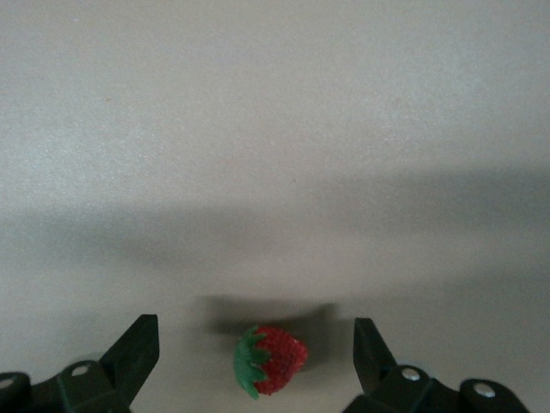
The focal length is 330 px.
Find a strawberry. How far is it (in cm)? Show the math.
Position in the image: (270, 356)
Opposite edges: (241, 386), (287, 334)
Apparent span = √((287 − 241)² + (386 − 334)²) = 69 px
True span ≈ 3.2 cm
Depth = focal length × true span / apparent span = 330 × 3.2 / 69 = 15.3 cm
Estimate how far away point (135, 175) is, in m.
0.165
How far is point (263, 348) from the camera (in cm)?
15.7
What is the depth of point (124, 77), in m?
0.161
